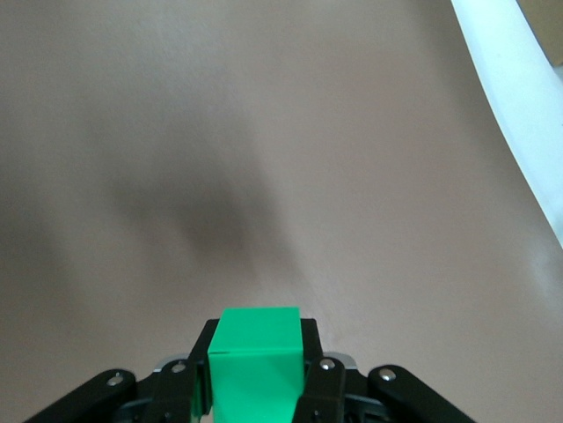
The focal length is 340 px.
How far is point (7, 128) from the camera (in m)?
0.269
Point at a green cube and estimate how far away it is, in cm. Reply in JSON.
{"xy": [255, 352], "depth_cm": 11.7}
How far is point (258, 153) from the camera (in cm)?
28.5
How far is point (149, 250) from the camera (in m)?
0.270
